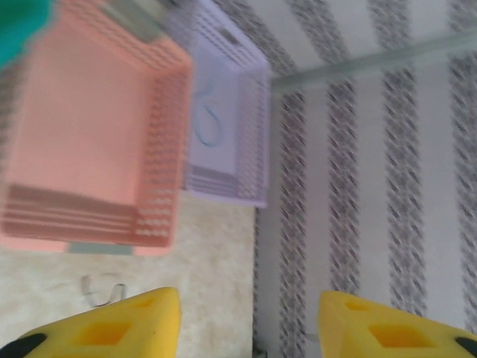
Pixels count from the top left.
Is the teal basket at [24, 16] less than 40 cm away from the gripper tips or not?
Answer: Yes
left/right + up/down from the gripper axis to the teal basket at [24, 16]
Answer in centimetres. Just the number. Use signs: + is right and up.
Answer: -18.9, 9.0
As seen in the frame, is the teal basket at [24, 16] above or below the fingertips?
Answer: Above
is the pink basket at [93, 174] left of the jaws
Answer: Yes
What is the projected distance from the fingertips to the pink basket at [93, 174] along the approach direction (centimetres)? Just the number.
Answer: 30.6
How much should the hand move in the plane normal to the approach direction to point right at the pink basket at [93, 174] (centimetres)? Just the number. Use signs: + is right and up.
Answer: -20.6, -8.8
